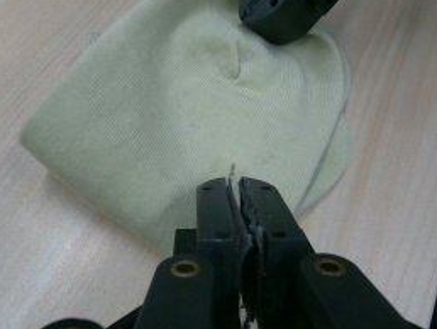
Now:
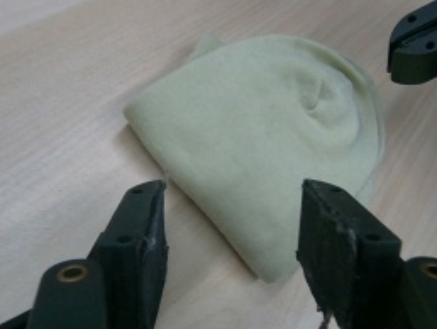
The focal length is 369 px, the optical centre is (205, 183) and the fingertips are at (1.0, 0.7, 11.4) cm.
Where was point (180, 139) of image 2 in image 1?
[91, 166]
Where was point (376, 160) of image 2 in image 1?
[342, 100]
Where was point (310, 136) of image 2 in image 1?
[245, 106]
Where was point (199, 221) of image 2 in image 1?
[139, 247]
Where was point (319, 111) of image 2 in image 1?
[245, 76]
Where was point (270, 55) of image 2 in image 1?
[164, 34]
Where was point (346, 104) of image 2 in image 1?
[274, 57]
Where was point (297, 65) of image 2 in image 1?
[201, 34]
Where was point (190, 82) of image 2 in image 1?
[78, 96]
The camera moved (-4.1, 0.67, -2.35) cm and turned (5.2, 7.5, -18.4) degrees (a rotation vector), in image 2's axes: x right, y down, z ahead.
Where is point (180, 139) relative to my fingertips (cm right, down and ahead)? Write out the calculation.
Match in image 1: (91, 166)
Lens distortion: small
Without the rotation = (91, 166) rotated by (-5.2, -7.5, 18.4) degrees = (44, 154)
Shift in x = 44 - 180 = -136 px
Pixels from centre = 44 - 205 = -161 px
Depth = (focal length * move right - pixels from centre * move ahead) / shift = (369 * (-4.1) - (-161) * (-2.35)) / (-136) = (-1512.9 - 378.35) / (-136) = -1891.25 / (-136) = 13.9 cm
Right of the camera = (x - centre x) * depth / focal length = (180 - 205) * 13.9 / 369 = -0.9 cm
Down from the camera = (y - centre y) * depth / focal length = (139 - 183) * 13.9 / 369 = -1.7 cm
Offset = (right, down, depth) - fingertips = (-0.9, -1.7, 13.9) - (1.0, 0.7, 11.4) = (-1.9, -2.4, 2.5) cm
If I closed now, would that point be between the fingertips? no
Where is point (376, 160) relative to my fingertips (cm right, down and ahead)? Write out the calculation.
Match in image 1: (342, 100)
Lens distortion: small
Without the rotation = (342, 100) rotated by (-5.2, -7.5, 18.4) degrees = (302, 174)
Shift in x = 302 - 376 = -74 px
Pixels from centre = 302 - 205 = 97 px
Depth = (focal length * move right - pixels from centre * move ahead) / shift = (369 * (-4.1) - 97 * (-2.35)) / (-74) = (-1512.9 - (-227.95)) / (-74) = -1284.95 / (-74) = 17.4 cm
Right of the camera = (x - centre x) * depth / focal length = (376 - 205) * 17.4 / 369 = 8.1 cm
Down from the camera = (y - centre y) * depth / focal length = (160 - 183) * 17.4 / 369 = -1.1 cm
Offset = (right, down, depth) - fingertips = (8.1, -1.1, 17.4) - (1.0, 0.7, 11.4) = (7.1, -1.8, 6.0) cm
If I closed now, would that point be between the fingertips? no
